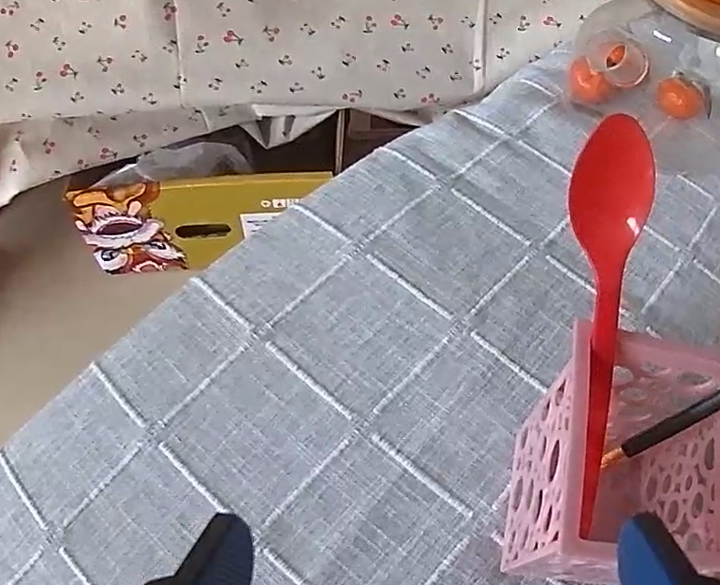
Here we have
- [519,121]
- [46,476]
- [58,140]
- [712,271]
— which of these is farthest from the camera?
[58,140]

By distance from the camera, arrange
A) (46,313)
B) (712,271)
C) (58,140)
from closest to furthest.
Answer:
(712,271)
(58,140)
(46,313)

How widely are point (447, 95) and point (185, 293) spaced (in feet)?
1.186

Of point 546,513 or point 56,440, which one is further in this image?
point 56,440

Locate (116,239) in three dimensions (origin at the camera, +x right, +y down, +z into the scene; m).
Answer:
(-0.252, -0.061, 0.559)

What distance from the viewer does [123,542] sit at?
0.225 metres

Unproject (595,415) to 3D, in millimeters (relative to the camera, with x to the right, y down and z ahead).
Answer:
(79, 40, 179)

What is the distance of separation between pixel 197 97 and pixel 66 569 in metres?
0.409

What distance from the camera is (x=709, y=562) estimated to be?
132 mm

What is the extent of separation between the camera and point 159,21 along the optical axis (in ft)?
1.480

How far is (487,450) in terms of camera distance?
9.89 inches

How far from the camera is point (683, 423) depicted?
17.7cm

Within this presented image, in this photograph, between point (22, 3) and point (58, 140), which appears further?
point (58, 140)

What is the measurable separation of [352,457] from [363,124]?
41.2cm

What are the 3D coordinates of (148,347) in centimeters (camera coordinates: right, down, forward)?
(-10.8, 2.5, 27.8)

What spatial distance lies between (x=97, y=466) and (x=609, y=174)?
24.4cm

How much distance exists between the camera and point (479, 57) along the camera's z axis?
0.536 m

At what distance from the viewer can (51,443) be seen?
0.821 ft

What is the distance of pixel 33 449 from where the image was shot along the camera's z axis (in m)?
0.248

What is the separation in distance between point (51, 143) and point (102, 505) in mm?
409

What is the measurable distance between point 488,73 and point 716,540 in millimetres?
492

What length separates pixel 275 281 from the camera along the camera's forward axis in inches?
11.83

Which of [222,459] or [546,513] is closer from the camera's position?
[546,513]
